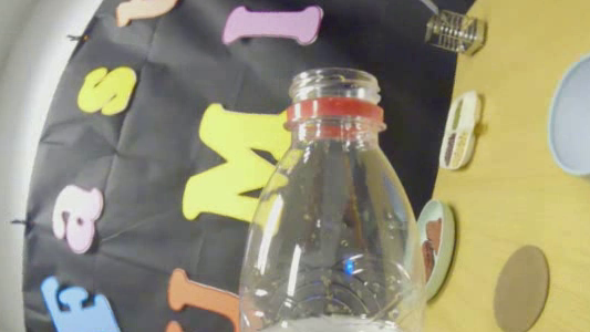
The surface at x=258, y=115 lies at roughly 97.1 centimeters from the camera.
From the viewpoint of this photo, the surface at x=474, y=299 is 42.0 centimeters away.
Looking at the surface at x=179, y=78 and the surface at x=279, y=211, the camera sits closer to the surface at x=279, y=211.
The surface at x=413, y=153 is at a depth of 85.8 centimeters.
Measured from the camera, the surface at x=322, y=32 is 98.3 centimeters away.
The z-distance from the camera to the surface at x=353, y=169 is 9.9 centimeters.
